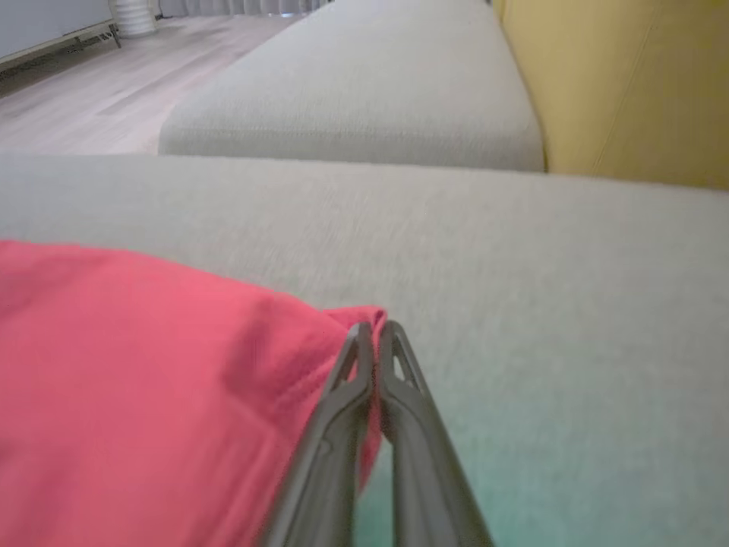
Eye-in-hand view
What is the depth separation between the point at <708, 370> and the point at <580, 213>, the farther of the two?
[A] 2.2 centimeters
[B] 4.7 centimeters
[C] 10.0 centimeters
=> [C]
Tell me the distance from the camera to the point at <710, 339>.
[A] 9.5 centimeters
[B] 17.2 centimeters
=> [B]
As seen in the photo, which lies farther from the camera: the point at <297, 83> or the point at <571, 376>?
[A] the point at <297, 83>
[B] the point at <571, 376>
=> [A]
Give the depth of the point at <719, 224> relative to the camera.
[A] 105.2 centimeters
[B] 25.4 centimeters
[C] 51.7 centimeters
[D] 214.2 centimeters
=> [B]
